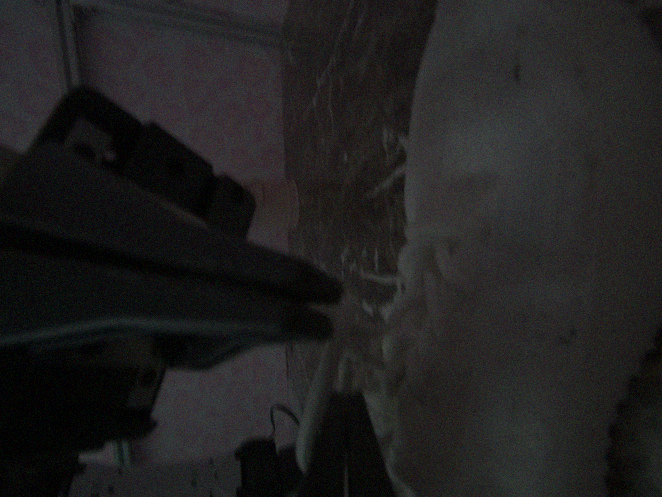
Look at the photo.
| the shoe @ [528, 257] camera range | 8.4 centimeters. |
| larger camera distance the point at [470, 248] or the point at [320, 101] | The point at [320, 101]. |
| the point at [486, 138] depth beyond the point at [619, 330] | 2.6 centimeters. |
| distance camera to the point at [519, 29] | 8.5 centimeters. |
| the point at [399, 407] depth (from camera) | 10.0 centimeters. |
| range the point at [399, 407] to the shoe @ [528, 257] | 6.5 centimeters. |
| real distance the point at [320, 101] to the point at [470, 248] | 33.2 centimeters. |
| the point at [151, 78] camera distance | 60.9 centimeters. |
